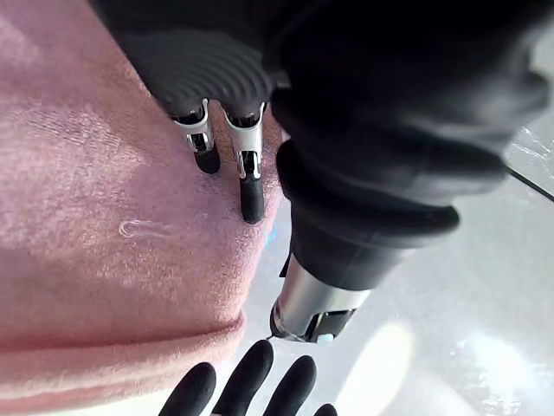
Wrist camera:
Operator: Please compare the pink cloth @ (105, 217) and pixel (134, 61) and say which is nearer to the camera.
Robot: pixel (134, 61)
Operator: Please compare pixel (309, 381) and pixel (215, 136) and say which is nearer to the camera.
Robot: pixel (309, 381)
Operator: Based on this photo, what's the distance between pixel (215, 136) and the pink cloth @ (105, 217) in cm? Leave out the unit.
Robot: 8.1
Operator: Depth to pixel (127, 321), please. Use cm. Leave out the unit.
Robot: 15.8
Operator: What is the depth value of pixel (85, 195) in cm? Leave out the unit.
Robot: 15.4
